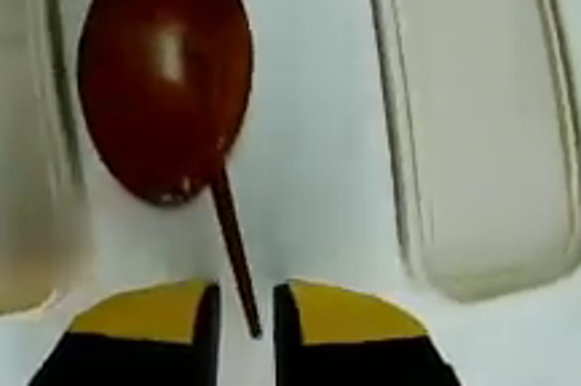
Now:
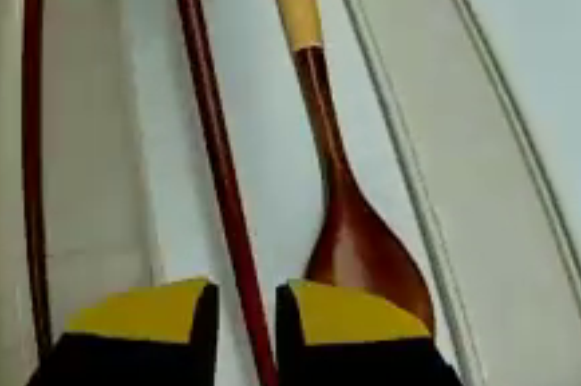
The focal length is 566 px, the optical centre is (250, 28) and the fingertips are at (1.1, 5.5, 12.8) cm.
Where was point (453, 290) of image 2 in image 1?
[403, 104]
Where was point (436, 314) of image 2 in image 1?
[383, 130]
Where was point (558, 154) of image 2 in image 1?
out of view
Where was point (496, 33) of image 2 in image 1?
out of view
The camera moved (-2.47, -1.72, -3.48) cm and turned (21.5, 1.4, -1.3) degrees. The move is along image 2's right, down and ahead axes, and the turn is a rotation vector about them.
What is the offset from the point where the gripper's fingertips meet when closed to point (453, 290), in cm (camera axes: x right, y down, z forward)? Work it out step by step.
Match in image 1: (403, 104)
Lens distortion: too large to triangulate
Depth by eye ≈ 15.7 cm
Right of the camera ≈ 6.4 cm
Down from the camera ≈ 8.3 cm
From the fingertips = (right, down, depth) - fingertips = (6.4, 8.3, 15.7) - (1.1, 5.5, 12.8) = (5.3, 2.8, 2.9) cm
Between the fingers? no
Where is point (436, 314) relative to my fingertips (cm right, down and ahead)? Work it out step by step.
Match in image 1: (383, 130)
Lens distortion: too large to triangulate
Depth by eye ≈ 15.3 cm
Right of the camera ≈ 5.8 cm
Down from the camera ≈ 8.9 cm
From the fingertips = (right, down, depth) - fingertips = (5.8, 8.9, 15.3) - (1.1, 5.5, 12.8) = (4.7, 3.4, 2.5) cm
Between the fingers? no
